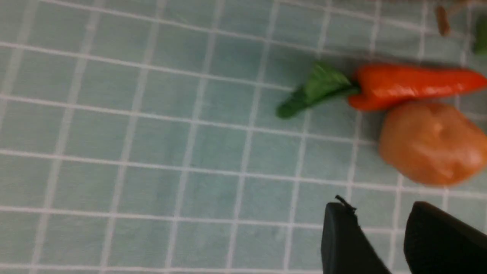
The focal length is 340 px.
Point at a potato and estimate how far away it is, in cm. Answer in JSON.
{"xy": [432, 142], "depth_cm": 25.5}
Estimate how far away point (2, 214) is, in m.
0.247
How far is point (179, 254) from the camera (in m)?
0.267
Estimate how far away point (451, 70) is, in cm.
30.3
